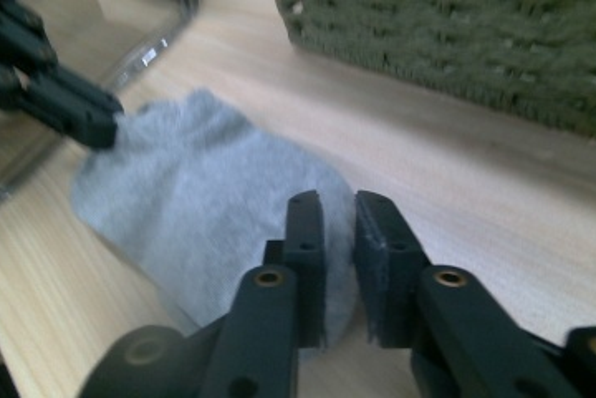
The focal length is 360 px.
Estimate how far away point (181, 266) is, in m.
0.14
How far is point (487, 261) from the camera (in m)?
0.12
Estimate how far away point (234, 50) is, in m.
0.21
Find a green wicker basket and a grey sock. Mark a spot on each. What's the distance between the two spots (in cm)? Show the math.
Green wicker basket: pixel (550, 60), depth ≈ 11.1 cm
Grey sock: pixel (182, 194), depth ≈ 15.5 cm
Difference across the image ≈ 13.5 cm
Depth difference = 15.5 − 11.1 = 4.4 cm
Total distance = √(difference across the image² + depth difference²) = √(13.5² + 4.4²) = 14.2 cm
